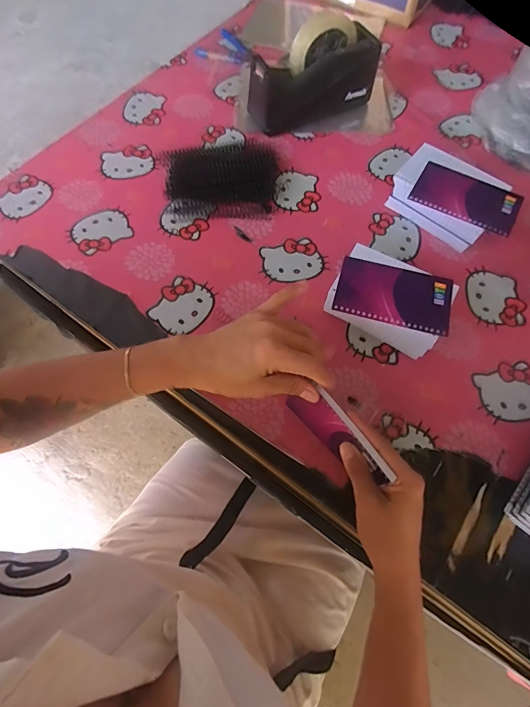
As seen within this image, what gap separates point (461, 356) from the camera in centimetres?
48.7

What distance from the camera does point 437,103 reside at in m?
0.71

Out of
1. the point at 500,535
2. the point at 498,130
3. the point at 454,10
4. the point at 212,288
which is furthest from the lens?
the point at 454,10

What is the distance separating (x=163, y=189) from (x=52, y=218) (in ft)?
0.55

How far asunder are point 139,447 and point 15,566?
114.5cm

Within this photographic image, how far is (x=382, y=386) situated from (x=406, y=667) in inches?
10.45

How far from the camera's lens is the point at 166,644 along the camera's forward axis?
10.00 inches

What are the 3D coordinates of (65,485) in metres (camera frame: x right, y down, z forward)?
(-0.649, 0.430, 1.279)

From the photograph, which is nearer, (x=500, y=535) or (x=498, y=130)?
(x=500, y=535)

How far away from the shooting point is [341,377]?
1.535 feet

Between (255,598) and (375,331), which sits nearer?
(375,331)

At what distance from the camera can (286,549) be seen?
1.834 feet

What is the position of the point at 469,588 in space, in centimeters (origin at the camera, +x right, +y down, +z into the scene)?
(20.0, 23.0, 38.2)

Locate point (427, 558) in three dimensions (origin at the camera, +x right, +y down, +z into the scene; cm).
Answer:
(16.4, 20.8, 39.7)

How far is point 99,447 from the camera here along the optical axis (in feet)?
4.34

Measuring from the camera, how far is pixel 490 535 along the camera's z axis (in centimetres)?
40.3

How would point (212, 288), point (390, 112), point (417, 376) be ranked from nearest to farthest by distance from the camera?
point (417, 376) < point (212, 288) < point (390, 112)

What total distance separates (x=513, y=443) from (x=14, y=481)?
1.42m

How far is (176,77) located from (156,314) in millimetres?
504

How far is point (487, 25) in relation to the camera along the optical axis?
807 millimetres

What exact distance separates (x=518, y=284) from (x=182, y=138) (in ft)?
1.84

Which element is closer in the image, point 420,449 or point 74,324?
point 420,449

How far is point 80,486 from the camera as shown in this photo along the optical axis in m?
1.28
